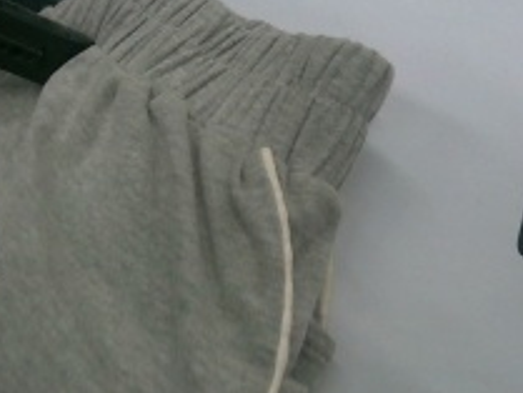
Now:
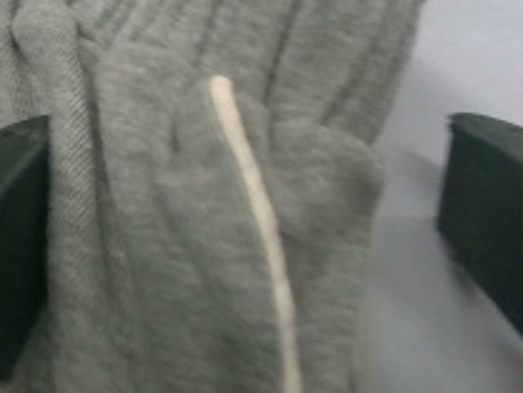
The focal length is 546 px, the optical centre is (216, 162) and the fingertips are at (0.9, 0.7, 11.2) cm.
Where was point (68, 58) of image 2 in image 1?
[182, 126]
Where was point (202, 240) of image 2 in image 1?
[253, 220]
